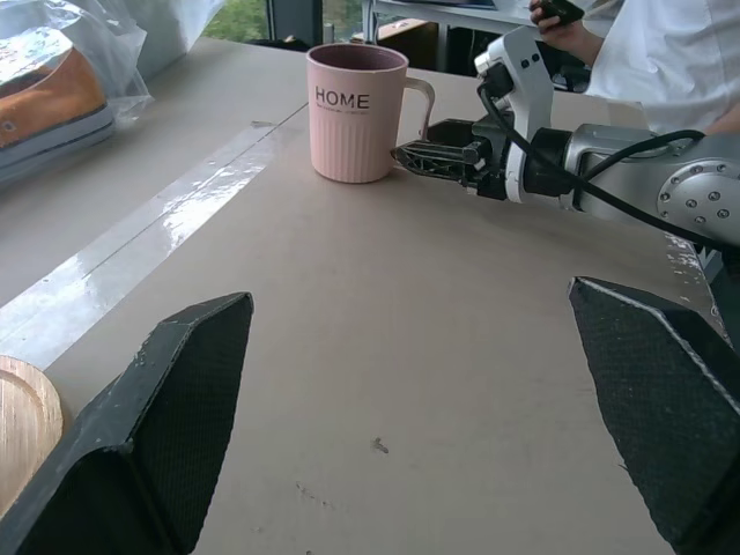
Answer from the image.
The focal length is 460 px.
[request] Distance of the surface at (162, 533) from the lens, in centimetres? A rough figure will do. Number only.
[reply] 6
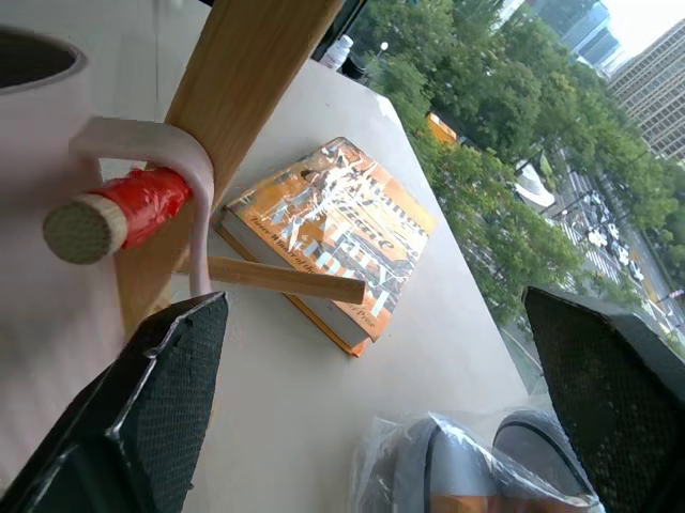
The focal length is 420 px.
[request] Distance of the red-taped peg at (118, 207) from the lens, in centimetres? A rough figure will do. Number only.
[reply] 9
